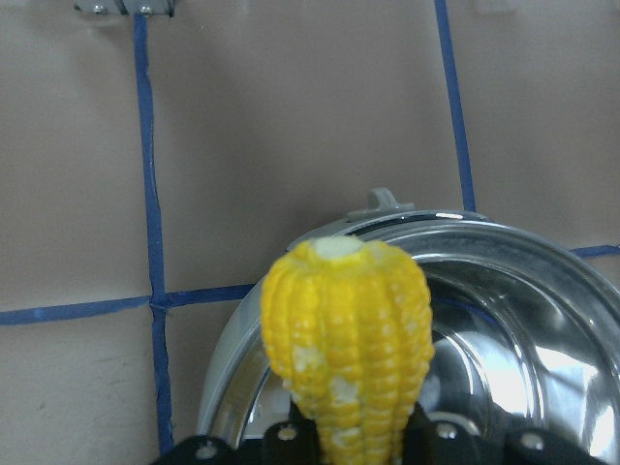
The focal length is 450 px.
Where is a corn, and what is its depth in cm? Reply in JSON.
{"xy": [345, 310], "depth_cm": 12.1}
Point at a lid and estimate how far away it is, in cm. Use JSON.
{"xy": [526, 328], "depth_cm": 27.6}
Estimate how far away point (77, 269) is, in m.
0.311
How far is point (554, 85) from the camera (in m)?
0.379
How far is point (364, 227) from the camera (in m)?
0.220
